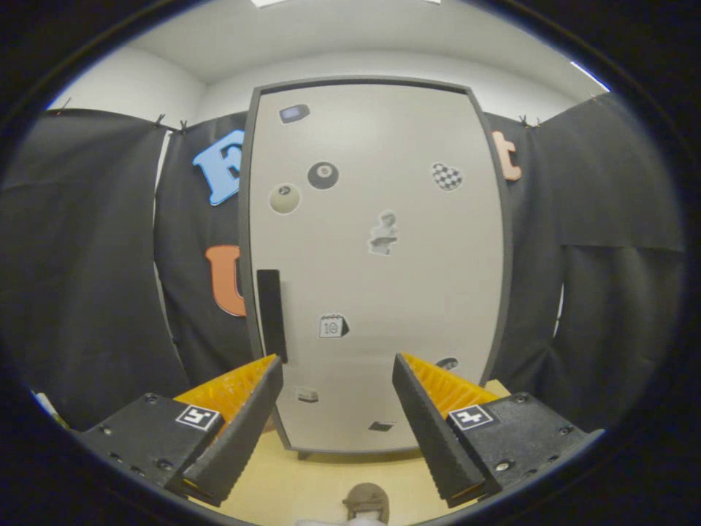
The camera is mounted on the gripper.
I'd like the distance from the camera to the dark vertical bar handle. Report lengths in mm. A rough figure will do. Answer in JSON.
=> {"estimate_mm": 302}
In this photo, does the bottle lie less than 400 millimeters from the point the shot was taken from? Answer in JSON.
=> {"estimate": null}
